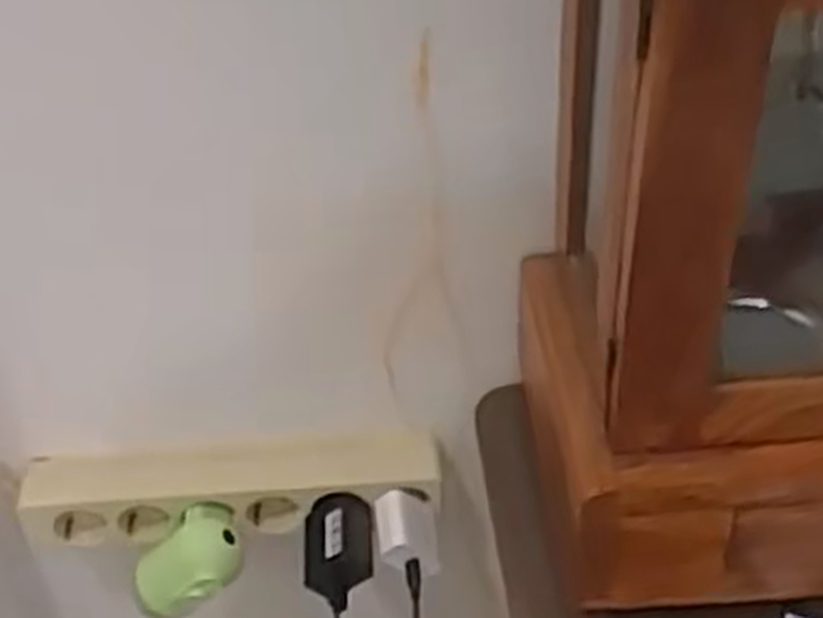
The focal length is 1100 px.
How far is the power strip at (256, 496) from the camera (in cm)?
77.4
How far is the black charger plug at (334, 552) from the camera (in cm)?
72.0
